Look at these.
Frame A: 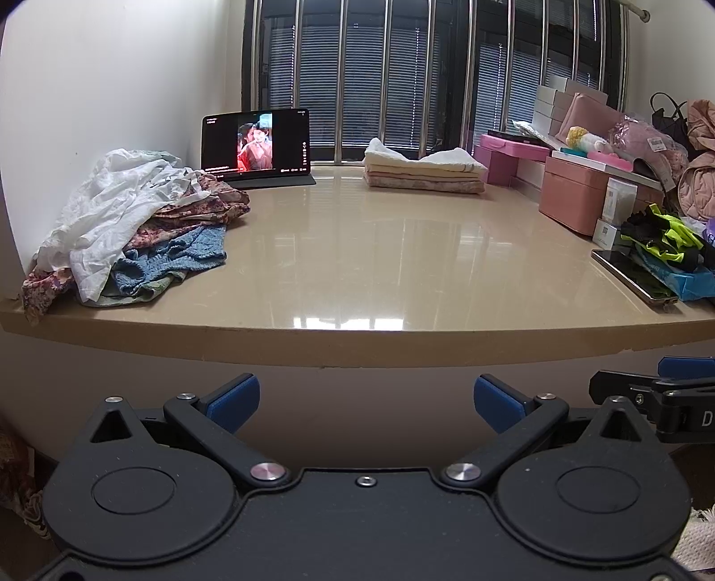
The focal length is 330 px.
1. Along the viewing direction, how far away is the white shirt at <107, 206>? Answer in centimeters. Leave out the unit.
33.0
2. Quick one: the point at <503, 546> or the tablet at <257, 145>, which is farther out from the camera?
tablet at <257, 145>
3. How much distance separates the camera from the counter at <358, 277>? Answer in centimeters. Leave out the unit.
34.6
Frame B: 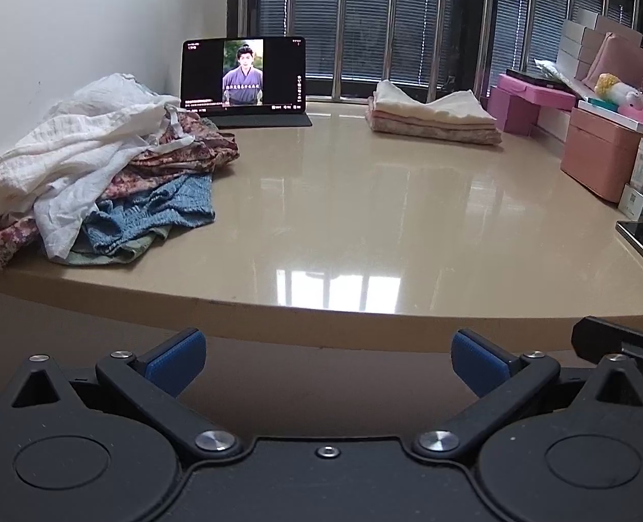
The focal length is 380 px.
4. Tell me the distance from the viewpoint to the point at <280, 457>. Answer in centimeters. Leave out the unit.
5.8
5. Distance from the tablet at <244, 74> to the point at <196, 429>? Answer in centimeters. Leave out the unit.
85.2
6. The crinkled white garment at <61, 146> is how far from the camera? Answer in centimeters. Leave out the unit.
36.0
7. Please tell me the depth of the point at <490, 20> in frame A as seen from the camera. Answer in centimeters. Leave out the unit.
71.7
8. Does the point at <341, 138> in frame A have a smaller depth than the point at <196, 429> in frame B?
no
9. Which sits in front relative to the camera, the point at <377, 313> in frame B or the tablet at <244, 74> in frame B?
point at <377, 313> in frame B
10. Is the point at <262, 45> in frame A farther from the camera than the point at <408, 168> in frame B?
yes
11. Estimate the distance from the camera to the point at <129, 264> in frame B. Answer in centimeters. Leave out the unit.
32.1
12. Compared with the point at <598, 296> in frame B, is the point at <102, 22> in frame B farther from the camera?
yes
